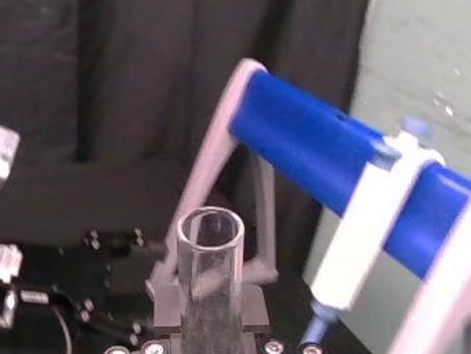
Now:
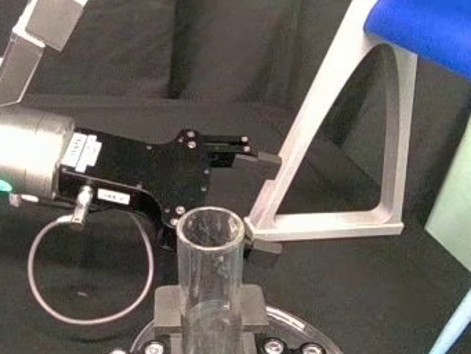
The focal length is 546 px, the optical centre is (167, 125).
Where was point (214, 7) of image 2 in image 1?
[113, 81]
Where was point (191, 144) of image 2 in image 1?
[95, 244]
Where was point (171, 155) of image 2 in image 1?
[80, 258]
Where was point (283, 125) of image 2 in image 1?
[180, 181]
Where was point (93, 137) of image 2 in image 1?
[14, 247]
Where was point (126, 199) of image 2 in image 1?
[45, 298]
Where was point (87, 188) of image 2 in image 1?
[12, 294]
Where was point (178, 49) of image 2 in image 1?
[83, 119]
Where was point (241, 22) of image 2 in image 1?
[137, 93]
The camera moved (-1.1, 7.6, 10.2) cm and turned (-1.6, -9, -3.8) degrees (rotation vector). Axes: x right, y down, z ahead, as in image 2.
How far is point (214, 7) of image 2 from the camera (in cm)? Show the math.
Same point in image 1: (113, 81)
Lens distortion: small
Corrected for the turn = (113, 81) rotated by (1.6, 9, 3.8) degrees = (202, 65)
Shift in y = 65 − 7 = 58 px
Pixels from centre = 65 − 125 = -60 px
Depth = (focal length × move down − pixels from centre × move ahead) ÷ shift = (546 × 7.6 − (-60) × 10.2) ÷ 58 = (4149.6 − (-612)) ÷ 58 = 4761.6 ÷ 58 = 82.1 cm
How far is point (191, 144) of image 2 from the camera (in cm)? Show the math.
Same point in image 1: (95, 244)
Lens distortion: small
Corrected for the turn = (95, 244) rotated by (1.6, 9, 3.8) degrees = (174, 225)
Shift in y = 225 − 144 = 81 px
Pixels from centre = 225 − 125 = 100 px
Depth = (focal length × move down − pixels from centre × move ahead) ÷ shift = (546 × 7.6 − 100 × 10.2) ÷ 81 = (4149.6 − 1020) ÷ 81 = 3129.6 ÷ 81 = 38.6 cm
